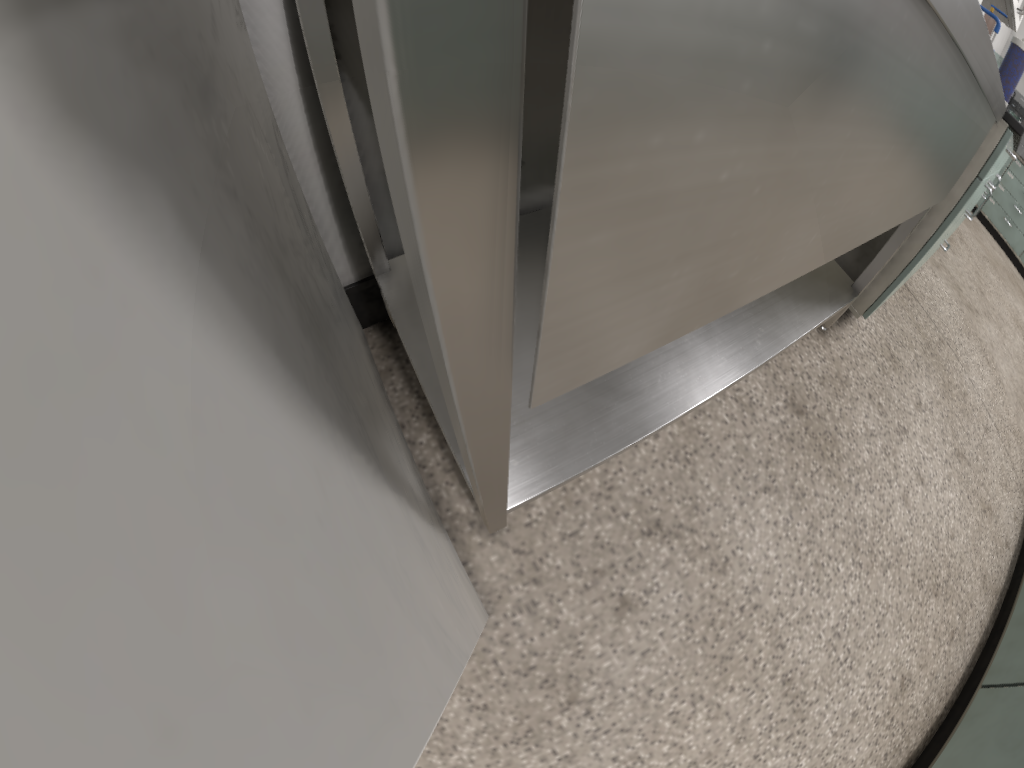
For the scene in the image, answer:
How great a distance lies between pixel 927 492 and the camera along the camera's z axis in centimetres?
76.5

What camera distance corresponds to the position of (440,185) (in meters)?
0.103

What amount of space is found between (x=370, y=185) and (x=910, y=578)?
165.1 cm

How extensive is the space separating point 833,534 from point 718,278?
95.6 centimetres

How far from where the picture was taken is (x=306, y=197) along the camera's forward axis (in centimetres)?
62.4

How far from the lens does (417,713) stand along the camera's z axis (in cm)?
11.9

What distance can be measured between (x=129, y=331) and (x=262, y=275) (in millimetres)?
152

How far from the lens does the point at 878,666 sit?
0.554 meters

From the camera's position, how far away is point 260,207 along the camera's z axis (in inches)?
9.20

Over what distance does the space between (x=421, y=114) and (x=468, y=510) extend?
770 millimetres

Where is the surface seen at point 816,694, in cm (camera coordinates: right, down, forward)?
(69.8, 71.1, 55.4)

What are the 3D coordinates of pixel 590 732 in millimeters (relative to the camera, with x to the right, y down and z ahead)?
(149, 662, 569)

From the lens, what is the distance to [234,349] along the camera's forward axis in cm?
12.4

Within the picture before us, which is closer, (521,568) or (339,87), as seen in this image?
(339,87)

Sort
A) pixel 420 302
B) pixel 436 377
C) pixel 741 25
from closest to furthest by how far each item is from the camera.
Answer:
pixel 741 25 → pixel 420 302 → pixel 436 377

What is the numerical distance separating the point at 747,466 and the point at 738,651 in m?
0.421

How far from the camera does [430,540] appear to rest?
0.454m

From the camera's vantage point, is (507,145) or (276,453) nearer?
(507,145)

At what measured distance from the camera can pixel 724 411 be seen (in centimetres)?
89.2

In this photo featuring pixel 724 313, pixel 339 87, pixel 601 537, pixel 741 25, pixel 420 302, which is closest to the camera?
pixel 741 25

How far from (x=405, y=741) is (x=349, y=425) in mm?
236

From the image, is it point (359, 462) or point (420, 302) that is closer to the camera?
point (420, 302)

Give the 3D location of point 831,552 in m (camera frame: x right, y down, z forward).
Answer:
(0.772, 0.407, 0.717)
